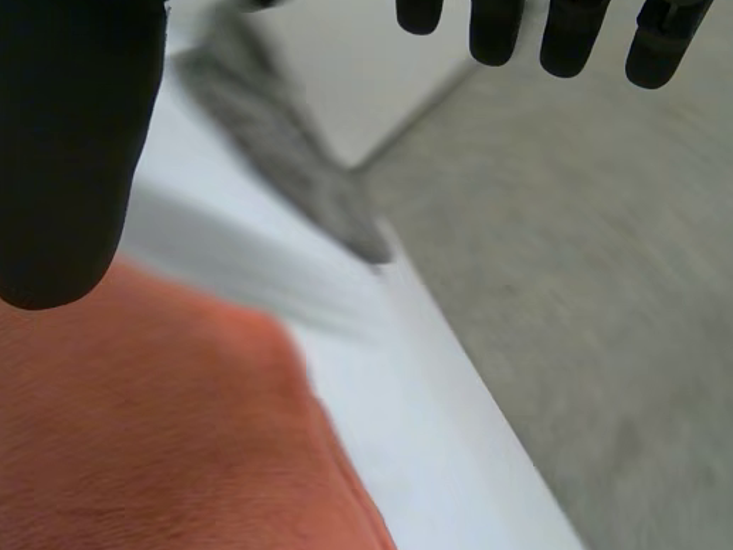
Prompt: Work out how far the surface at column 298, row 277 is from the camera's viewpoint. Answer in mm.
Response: Roughly 492 mm.

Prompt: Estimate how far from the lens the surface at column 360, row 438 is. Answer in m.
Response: The surface at column 360, row 438 sits about 0.390 m away.

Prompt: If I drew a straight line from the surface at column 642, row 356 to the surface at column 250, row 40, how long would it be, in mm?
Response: My estimate is 554 mm.

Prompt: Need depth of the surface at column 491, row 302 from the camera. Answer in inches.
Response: About 29.9 in.

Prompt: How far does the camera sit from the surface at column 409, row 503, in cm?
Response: It's about 37.9 cm away.

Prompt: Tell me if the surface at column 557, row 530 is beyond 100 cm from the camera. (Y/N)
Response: N

